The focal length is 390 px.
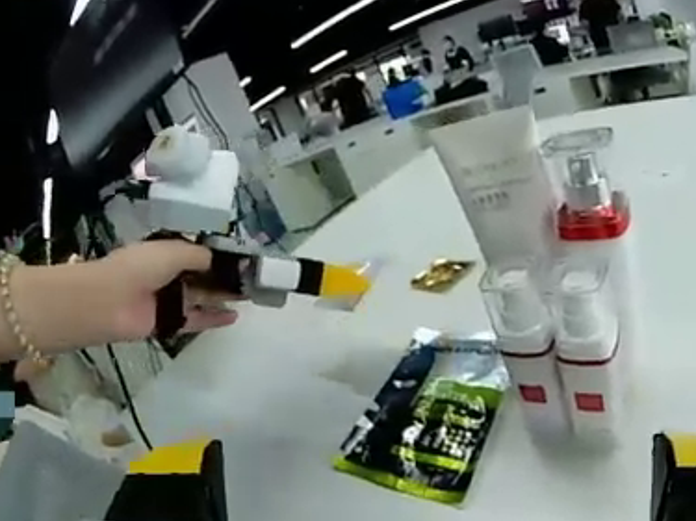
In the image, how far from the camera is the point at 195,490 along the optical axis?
7.7 centimetres

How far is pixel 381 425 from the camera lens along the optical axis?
28.9 cm

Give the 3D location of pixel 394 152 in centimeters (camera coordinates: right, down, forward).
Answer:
(32.2, -79.3, 281.2)

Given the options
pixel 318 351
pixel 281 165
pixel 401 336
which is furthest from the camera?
pixel 281 165

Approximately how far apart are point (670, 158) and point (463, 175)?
0.490 m

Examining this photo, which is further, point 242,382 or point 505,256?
point 242,382

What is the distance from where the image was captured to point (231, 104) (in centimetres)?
432.8

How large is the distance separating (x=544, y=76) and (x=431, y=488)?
2567 mm

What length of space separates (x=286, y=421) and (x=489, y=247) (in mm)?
257

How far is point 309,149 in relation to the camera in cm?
364.9

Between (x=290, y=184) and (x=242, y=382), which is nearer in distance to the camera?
(x=242, y=382)

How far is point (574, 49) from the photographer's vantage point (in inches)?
142.93

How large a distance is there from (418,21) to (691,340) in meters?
5.782

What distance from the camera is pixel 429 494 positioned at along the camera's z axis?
0.707 feet

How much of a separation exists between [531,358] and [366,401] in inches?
7.43

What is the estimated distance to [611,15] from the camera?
8.784ft

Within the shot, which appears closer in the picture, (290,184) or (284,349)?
(284,349)

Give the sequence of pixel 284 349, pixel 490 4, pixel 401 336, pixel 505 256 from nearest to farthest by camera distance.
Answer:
pixel 505 256
pixel 401 336
pixel 284 349
pixel 490 4

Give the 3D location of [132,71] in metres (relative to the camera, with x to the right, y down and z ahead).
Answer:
(-0.461, -0.374, 0.649)

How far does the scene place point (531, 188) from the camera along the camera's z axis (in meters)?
0.189

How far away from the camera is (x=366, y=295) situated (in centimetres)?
50.6

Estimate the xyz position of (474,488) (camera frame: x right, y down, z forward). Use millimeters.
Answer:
(71, 142, 204)

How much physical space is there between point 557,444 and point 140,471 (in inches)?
8.89
